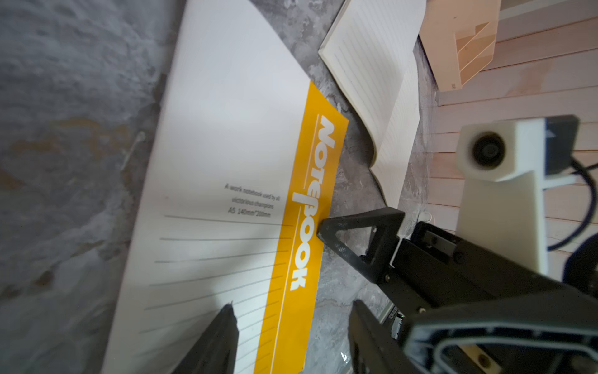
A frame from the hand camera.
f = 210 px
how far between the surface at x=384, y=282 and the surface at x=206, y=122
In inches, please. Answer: 7.2 inches.
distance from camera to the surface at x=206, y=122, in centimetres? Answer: 9.0 centimetres.
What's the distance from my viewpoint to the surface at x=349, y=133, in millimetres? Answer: 194 millimetres.
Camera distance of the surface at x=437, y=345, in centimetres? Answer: 7.8 centimetres.
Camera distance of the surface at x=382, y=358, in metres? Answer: 0.062 metres.
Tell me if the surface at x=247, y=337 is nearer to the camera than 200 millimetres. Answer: Yep.
